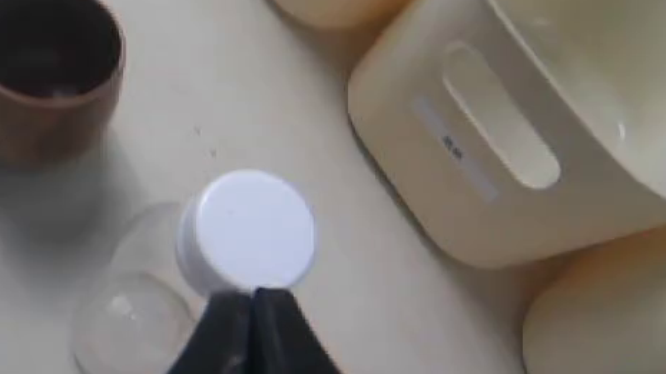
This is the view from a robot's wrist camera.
required lateral move for the wooden cup:
Left
the white cap axial distance ahead of gripper:
79 mm
viewer distance to the wooden cup:
337 mm
lateral correction for the white cap:
Left 1 mm
